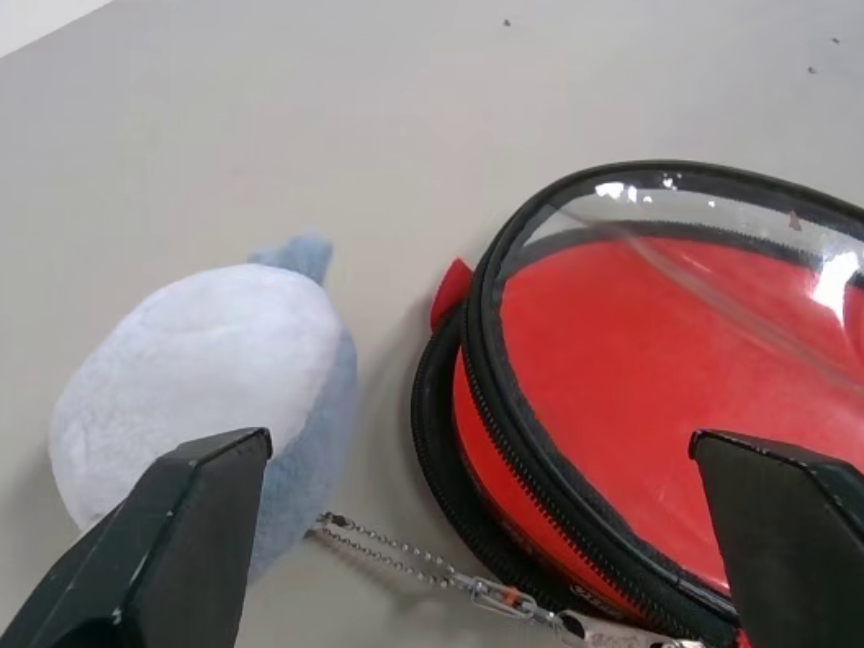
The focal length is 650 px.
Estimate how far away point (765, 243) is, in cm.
22.2
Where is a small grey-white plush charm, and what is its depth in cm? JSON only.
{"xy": [231, 347], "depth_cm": 13.9}
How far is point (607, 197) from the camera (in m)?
0.221
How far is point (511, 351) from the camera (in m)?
0.168
